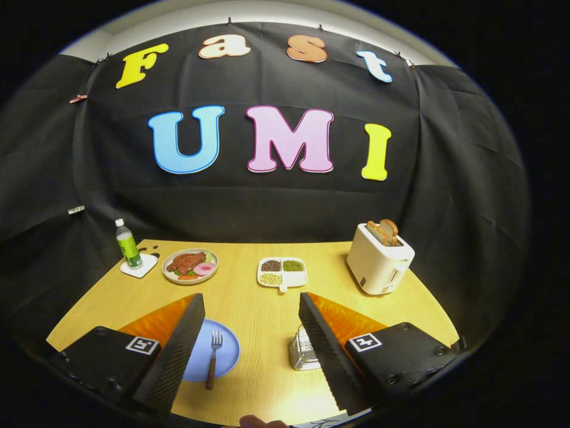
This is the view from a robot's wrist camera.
How much extra distance from the camera does the wooden table at pixel (260, 333) have compared with the small square black-and-white marker at pixel (142, 345), in centimeters? Digits only.
31.8

Distance of the green bottle at pixel (127, 244) from the lens, in centimeters? Digits only.
50.2

Estimate the distance from the camera to the white toaster at pixel (379, 258). Give it in centimeters. Digits only.
46.2

please estimate depth for the round blue plate at pixel (227, 351)
Give it in centimeters. Digits only.
29.5

For my depth test, please say which of point (234, 232) and point (398, 281) is the farther object.
point (234, 232)

Where along the depth axis is point (394, 288), counting from the camera, in centimeters? Digits only.
48.1

Depth estimate for point (368, 141), please. Give it in centimeters. Digits only.
73.8

Is it point (173, 311) or point (95, 211) that's farther from the camera?
point (95, 211)

